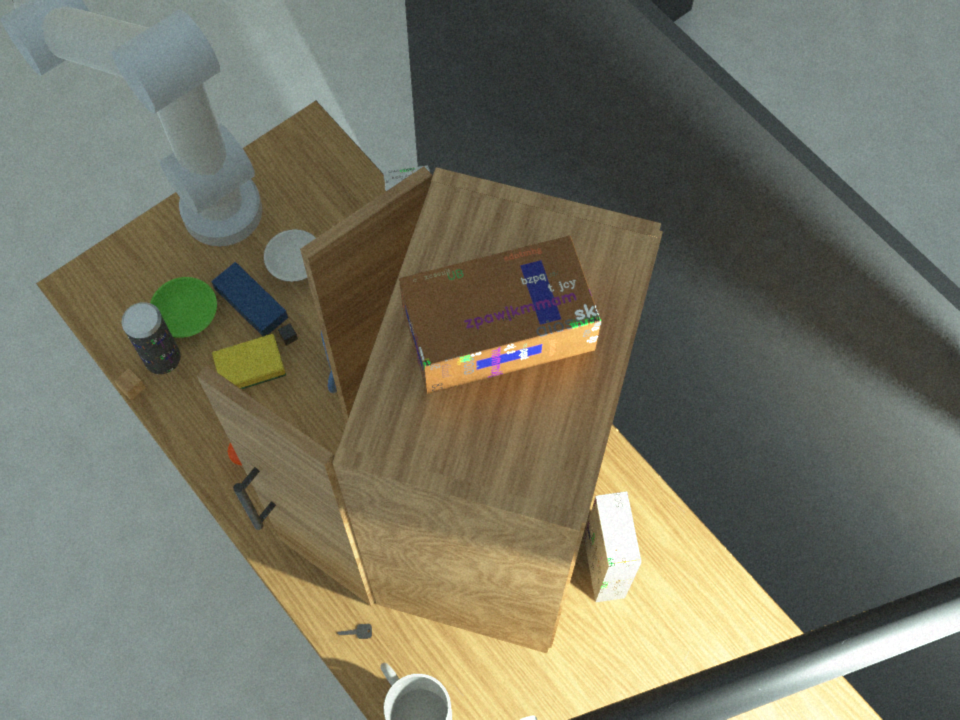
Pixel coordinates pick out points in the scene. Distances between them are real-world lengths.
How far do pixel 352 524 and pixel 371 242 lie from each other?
299mm

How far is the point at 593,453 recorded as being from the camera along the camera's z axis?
119.1 centimetres

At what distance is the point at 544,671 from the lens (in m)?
1.683

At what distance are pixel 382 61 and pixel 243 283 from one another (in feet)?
4.371

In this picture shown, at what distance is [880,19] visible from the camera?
311.7 centimetres

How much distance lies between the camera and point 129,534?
260.3 cm

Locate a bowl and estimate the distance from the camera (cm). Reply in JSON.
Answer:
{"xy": [185, 305], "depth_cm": 188.8}

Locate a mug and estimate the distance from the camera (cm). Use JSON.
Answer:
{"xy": [415, 697], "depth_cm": 166.6}

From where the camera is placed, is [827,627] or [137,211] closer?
[827,627]

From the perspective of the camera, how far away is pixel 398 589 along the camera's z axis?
159.6 cm

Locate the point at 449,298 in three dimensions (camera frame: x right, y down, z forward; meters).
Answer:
(-0.028, -0.056, 1.180)

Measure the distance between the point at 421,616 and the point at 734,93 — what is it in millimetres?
778

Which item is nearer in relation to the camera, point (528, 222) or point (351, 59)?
point (528, 222)

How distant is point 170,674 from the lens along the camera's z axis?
2.492 metres

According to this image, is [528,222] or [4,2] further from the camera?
[4,2]

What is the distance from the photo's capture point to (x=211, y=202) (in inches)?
72.04

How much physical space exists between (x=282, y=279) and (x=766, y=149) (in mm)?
766

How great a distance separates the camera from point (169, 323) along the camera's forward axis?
1.876 metres

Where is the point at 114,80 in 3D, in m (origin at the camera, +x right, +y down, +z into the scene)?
(-0.859, -0.657, 3.040)
